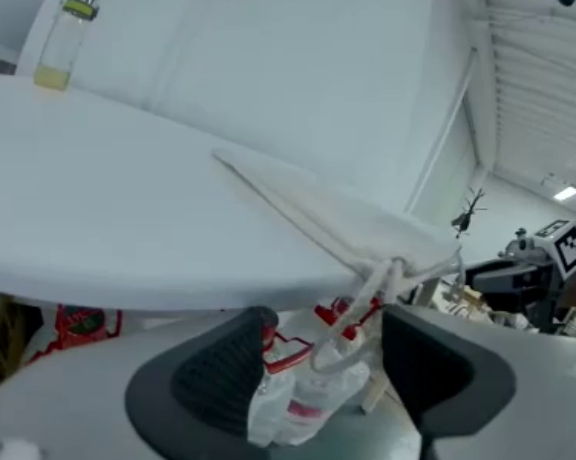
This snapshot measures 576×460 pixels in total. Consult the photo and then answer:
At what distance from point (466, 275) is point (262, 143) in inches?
28.72

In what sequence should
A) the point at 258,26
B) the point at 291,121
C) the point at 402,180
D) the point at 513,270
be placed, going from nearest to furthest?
the point at 513,270
the point at 258,26
the point at 291,121
the point at 402,180

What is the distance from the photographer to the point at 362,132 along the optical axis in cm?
107.3

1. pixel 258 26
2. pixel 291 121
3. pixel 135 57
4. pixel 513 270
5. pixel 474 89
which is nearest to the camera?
pixel 513 270

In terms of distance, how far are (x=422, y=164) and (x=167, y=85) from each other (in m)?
1.960

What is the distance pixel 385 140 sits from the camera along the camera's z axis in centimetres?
122.5

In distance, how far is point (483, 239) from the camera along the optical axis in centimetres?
443.7

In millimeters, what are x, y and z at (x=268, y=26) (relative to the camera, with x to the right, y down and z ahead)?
(-85, -631, 571)

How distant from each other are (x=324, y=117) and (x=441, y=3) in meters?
1.285

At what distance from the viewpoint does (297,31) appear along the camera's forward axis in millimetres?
619

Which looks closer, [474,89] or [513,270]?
[513,270]

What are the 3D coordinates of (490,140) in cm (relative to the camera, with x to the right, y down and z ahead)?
(359.9, -153.3, 295.7)

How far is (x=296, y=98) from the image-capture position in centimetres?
76.7

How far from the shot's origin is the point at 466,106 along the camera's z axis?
7.560 feet

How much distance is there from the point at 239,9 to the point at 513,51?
2.700 m

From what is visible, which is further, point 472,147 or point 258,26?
point 472,147

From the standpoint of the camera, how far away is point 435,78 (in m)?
1.242

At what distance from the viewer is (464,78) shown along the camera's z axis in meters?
1.497

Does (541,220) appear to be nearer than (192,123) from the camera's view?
No

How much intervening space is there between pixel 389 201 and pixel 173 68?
1614 millimetres

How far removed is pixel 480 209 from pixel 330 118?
19.197 ft

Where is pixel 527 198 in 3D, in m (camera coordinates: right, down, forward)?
(6.010, -0.600, 3.953)

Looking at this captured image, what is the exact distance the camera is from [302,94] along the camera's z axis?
77.1 centimetres
